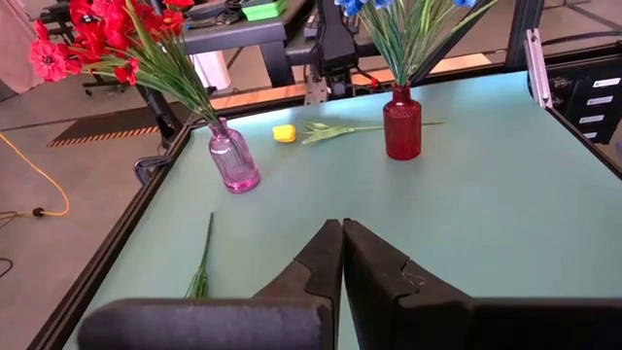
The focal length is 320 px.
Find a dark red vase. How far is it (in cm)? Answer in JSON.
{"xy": [402, 122], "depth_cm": 48.8}
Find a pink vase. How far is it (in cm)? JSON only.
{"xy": [235, 159], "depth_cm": 50.9}
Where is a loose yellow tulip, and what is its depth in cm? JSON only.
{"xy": [283, 133], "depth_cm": 62.6}
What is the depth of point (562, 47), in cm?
68.5
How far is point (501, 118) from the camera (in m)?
0.559
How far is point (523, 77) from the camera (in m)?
0.604
